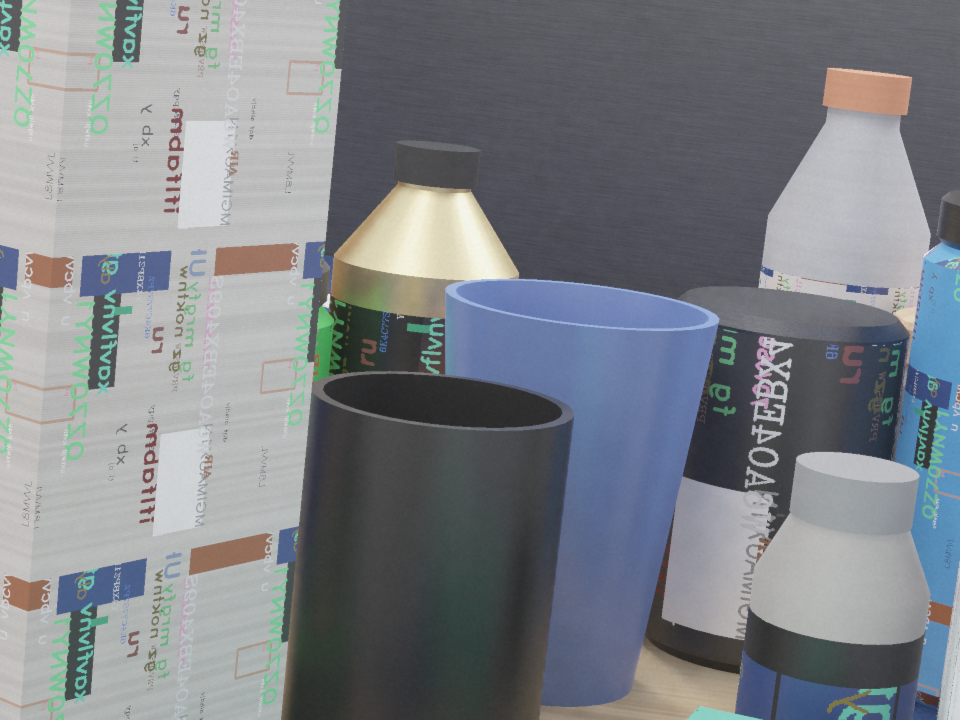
Q1. What's the as-the-crow-flies distance from the surface at (209, 343) to the bottle @ (838, 598)?
A: 40.2 centimetres B: 13.5 centimetres C: 28.0 centimetres D: 19.4 centimetres
A1. D

Q2. Quick check: how far is the surface at (833, 285) from the mug @ (425, 549)?
A: 17.0 centimetres B: 28.8 centimetres C: 48.9 centimetres D: 83.0 centimetres
A2. B

Q3. What is the distance between the camera and the surface at (396, 271)?
A: 115.2 centimetres B: 51.3 centimetres C: 76.9 centimetres D: 172.6 centimetres
A3. C

Q4. Need depth of the bottle @ (838, 598) from the camera.
A: 53.3 centimetres B: 97.9 centimetres
A4. A

Q5. Where along the depth axis is the mug @ (425, 549), counting from the camera?
A: 30.1 centimetres B: 53.8 centimetres C: 16.9 centimetres
A5. B

